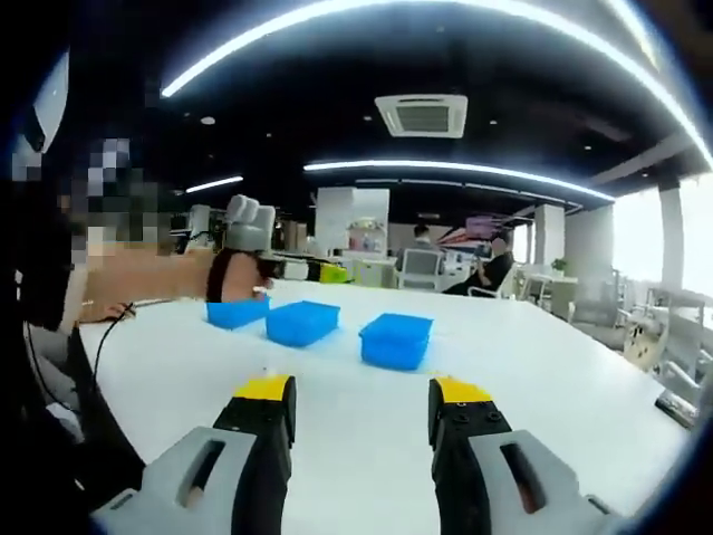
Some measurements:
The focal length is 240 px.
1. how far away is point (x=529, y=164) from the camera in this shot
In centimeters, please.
approximately 278.2 cm
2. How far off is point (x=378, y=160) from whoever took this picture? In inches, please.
approximately 143.8 in
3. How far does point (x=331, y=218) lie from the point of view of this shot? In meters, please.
approximately 4.523 m
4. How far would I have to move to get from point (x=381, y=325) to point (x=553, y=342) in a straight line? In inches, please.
approximately 19.2 in
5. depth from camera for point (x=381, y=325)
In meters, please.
approximately 0.510 m
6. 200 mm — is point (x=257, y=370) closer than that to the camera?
no
